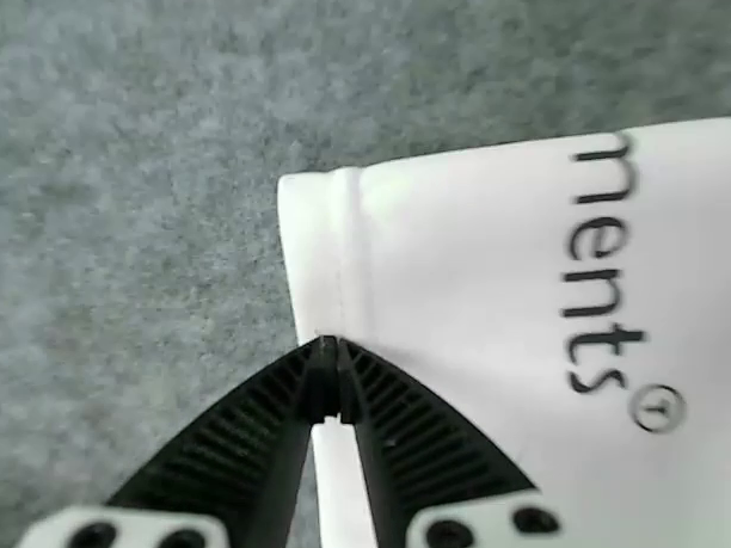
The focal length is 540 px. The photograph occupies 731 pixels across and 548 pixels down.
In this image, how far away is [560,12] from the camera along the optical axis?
114 millimetres

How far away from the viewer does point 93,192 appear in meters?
0.126

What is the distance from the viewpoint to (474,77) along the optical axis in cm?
11.7

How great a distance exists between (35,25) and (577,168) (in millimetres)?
124

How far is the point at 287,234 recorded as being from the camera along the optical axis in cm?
12.5

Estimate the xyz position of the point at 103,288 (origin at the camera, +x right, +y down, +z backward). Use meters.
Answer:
(-0.063, 0.003, -0.131)

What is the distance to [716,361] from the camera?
12.6 cm

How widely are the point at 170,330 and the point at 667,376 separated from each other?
11.7 centimetres

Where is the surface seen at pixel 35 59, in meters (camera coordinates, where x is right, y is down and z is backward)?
(-0.074, -0.048, -0.121)

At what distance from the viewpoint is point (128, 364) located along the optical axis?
5.29 inches

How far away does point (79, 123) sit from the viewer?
0.123 metres

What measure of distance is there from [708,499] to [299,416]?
103mm

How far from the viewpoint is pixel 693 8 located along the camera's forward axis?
0.113m

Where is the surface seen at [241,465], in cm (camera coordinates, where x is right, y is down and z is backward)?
(-2.0, 3.1, -9.0)

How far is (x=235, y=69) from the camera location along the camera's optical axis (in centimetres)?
11.9

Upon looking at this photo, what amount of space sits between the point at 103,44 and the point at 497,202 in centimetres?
9.4

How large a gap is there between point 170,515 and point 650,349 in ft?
0.348

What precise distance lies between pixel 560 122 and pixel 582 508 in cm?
9.2
